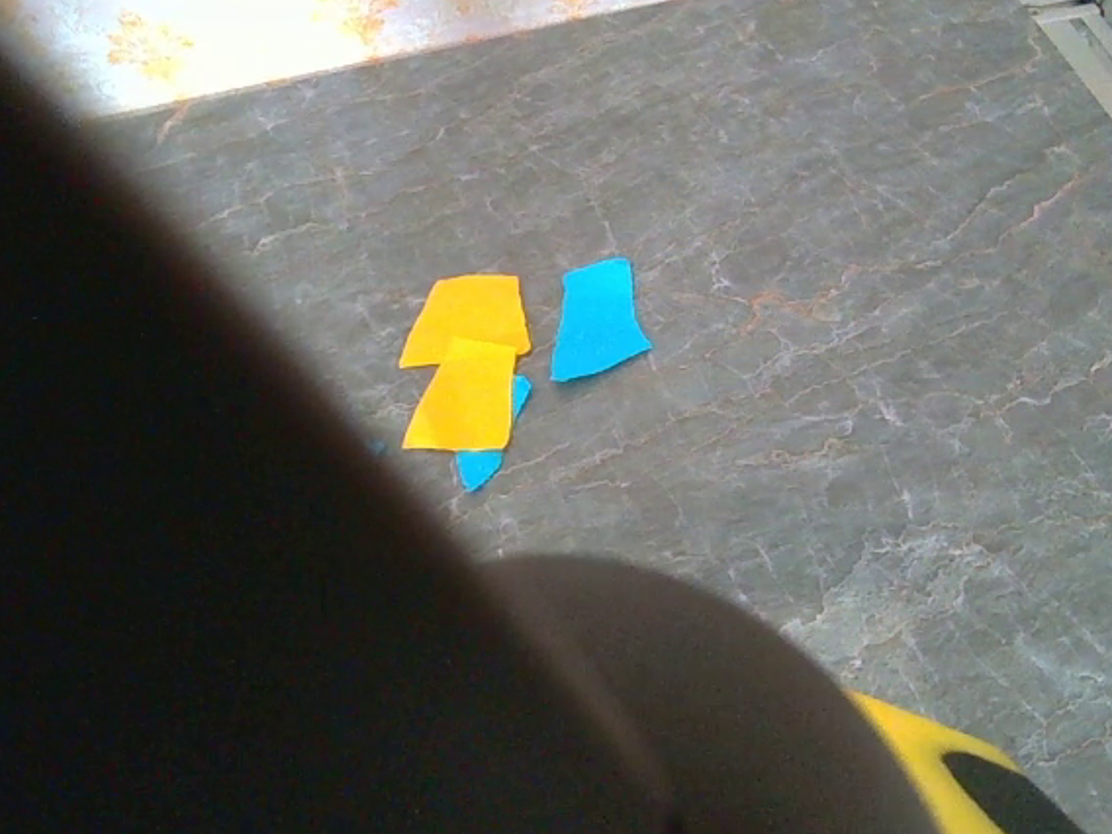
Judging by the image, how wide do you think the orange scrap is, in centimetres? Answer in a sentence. I'd say 4.5 cm.
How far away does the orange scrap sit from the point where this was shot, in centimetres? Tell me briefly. Depth: 37.7 cm.
